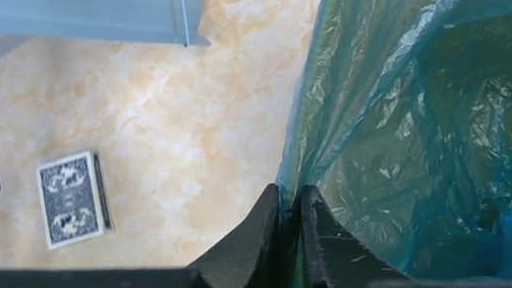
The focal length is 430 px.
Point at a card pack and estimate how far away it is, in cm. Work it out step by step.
Pixel: (72, 198)
Opposite edges: (64, 158), (80, 240)
Span in the image = √((80 - 64)² + (240 - 158)²) = 84 px
Real span ≈ 8.9 cm
Depth = focal length · real span / span in the image = 430 · 8.9 / 84 = 45.6 cm
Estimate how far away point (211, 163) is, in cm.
45.2
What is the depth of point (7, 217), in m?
0.47
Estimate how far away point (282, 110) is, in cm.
45.1
